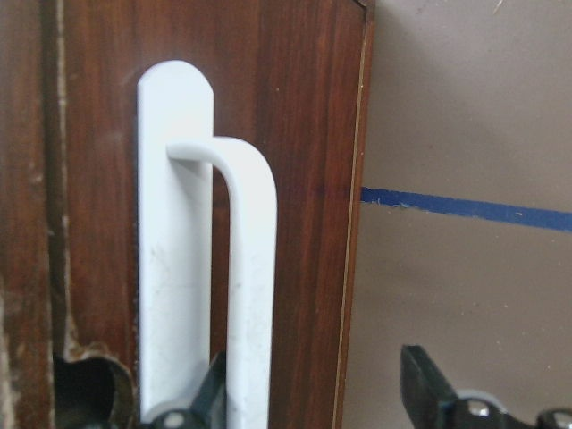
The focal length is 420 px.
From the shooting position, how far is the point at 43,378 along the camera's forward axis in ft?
0.337

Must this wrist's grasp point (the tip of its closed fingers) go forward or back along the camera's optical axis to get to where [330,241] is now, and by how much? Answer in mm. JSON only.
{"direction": "forward", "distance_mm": 80}

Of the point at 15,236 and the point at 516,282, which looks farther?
the point at 516,282

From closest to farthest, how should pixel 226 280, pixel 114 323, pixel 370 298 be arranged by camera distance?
pixel 114 323 < pixel 226 280 < pixel 370 298

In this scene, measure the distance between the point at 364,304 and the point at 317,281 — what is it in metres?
0.057

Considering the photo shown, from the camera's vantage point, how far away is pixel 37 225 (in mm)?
97

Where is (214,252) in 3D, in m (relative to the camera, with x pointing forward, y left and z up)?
(0.148, 0.026, -0.013)

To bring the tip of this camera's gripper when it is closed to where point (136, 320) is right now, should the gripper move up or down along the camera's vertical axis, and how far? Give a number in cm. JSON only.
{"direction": "up", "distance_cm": 2.6}

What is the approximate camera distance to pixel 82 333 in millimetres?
111

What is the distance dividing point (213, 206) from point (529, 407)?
0.685ft

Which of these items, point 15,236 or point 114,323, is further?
point 114,323

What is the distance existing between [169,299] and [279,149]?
0.083 metres

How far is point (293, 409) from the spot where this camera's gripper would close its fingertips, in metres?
0.086

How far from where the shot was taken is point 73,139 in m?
0.102

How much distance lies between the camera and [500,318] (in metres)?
0.230

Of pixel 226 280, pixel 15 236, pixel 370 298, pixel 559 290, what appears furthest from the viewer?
pixel 370 298

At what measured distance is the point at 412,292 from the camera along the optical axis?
0.839 feet

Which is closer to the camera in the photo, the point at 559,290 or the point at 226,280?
the point at 226,280

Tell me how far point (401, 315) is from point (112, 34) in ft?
0.729

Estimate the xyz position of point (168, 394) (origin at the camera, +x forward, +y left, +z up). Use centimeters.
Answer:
(13.4, 3.8, -5.8)

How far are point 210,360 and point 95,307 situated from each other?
55mm

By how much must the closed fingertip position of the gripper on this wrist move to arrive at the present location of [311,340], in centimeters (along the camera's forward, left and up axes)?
(7.7, -0.2, -1.4)

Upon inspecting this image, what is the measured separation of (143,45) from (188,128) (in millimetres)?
26

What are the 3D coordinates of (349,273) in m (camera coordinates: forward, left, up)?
(0.268, -0.040, -0.037)

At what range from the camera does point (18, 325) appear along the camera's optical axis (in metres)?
0.096

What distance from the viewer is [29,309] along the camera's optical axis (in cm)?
9.8

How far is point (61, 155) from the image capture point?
0.100 meters
